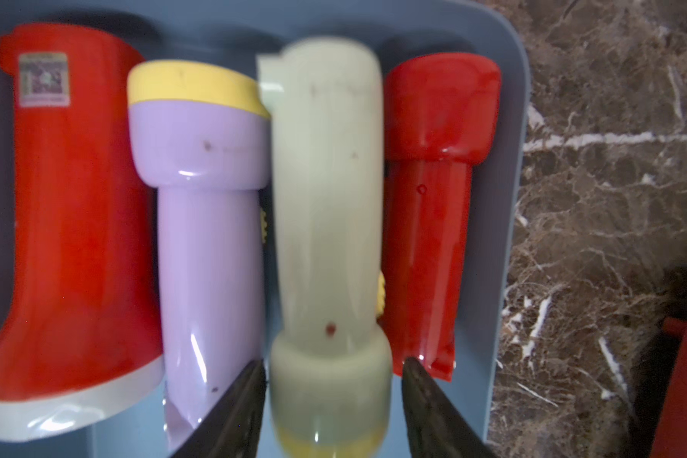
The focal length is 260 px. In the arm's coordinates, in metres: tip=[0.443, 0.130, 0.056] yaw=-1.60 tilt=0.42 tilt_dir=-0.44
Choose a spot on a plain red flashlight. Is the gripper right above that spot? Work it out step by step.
Plain red flashlight: at (426, 237)
Where the gripper would land: (333, 373)
Error right in the picture: about 0.038 m
Error up in the picture: about 0.047 m
Picture right, in the arm's axes = (cos(yaw), sin(yaw)) = (cos(-1.60), sin(-1.60)) = (-0.029, -1.000)
Picture up, in the arm's axes = (-sin(yaw), cos(yaw)) = (1.000, -0.029)
Move = error right * picture right + error up * picture up = 0.038 * (-0.029, -1.000) + 0.047 * (1.000, -0.029) = (0.046, -0.039) m
Goal = tip + move = (0.443, 0.130) + (0.046, -0.039) = (0.489, 0.091) m
Length of the move = sqrt(0.046^2 + (-0.039)^2) = 0.060 m
Lined up (within 0.02 m)? 0.060 >= 0.02, so no
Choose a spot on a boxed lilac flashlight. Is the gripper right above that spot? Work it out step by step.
Boxed lilac flashlight: at (209, 237)
Where the gripper would land: (333, 373)
Error right in the picture: about -0.042 m
Error up in the picture: about 0.048 m
Picture right, in the arm's axes = (cos(yaw), sin(yaw)) = (cos(-1.60), sin(-1.60)) = (-0.029, -1.000)
Picture up, in the arm's axes = (-sin(yaw), cos(yaw)) = (1.000, -0.029)
Move = error right * picture right + error up * picture up = -0.042 * (-0.029, -1.000) + 0.048 * (1.000, -0.029) = (0.049, 0.041) m
Goal = tip + move = (0.443, 0.130) + (0.049, 0.041) = (0.492, 0.171) m
Length of the move = sqrt(0.049^2 + 0.041^2) = 0.064 m
Lined up (within 0.02 m)? 0.064 >= 0.02, so no
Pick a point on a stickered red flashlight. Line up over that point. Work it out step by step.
Stickered red flashlight: at (74, 221)
Where the gripper would land: (333, 373)
Error right in the picture: about -0.084 m
Error up in the picture: about 0.053 m
Picture right, in the arm's axes = (cos(yaw), sin(yaw)) = (cos(-1.60), sin(-1.60)) = (-0.029, -1.000)
Picture up, in the arm's axes = (-sin(yaw), cos(yaw)) = (1.000, -0.029)
Move = error right * picture right + error up * picture up = -0.084 * (-0.029, -1.000) + 0.053 * (1.000, -0.029) = (0.055, 0.082) m
Goal = tip + move = (0.443, 0.130) + (0.055, 0.082) = (0.498, 0.212) m
Length of the move = sqrt(0.055^2 + 0.082^2) = 0.099 m
Already lined up (within 0.02 m)? 0.099 >= 0.02, so no
